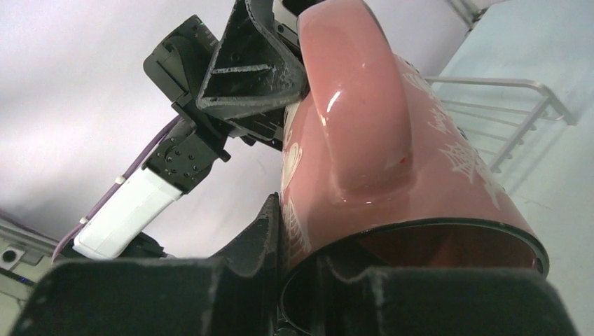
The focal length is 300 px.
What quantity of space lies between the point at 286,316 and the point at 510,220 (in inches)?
2.95

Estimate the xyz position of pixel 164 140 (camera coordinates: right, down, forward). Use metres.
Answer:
(-0.138, -0.029, 0.309)

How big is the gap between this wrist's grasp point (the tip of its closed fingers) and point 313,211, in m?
0.06

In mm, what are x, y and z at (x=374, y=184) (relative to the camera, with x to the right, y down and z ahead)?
(20, 4, 80)

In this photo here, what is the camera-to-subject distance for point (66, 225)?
0.70 meters

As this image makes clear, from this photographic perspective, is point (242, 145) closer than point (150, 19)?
No

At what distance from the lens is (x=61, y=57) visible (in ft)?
1.95

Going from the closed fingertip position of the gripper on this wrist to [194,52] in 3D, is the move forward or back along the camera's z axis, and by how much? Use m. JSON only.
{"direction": "forward", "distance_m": 0.119}

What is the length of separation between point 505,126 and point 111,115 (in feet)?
2.50

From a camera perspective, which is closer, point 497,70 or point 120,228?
point 120,228

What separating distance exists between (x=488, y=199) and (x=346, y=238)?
1.62 inches

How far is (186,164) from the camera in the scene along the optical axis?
0.32 meters

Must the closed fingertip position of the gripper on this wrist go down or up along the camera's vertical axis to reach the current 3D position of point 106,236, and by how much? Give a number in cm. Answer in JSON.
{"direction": "down", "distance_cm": 6.9}

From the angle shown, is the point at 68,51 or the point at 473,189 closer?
the point at 473,189

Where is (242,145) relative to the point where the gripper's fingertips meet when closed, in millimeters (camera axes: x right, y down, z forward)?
(-138, -73, 585)

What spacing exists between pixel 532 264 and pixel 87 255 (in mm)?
461

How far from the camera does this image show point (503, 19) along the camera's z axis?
0.64 meters

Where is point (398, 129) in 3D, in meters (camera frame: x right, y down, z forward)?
(0.026, -0.010, 0.078)

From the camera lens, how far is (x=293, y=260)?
87 millimetres

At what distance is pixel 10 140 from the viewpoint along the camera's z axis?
618 millimetres

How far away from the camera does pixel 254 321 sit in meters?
0.06

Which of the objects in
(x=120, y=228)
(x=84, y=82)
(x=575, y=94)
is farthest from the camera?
(x=84, y=82)

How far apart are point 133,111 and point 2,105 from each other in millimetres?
236

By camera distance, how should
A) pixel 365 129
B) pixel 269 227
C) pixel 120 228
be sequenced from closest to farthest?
1. pixel 365 129
2. pixel 269 227
3. pixel 120 228

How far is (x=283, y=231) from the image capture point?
101mm

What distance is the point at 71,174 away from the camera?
0.67m

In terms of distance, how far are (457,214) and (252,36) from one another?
0.17m
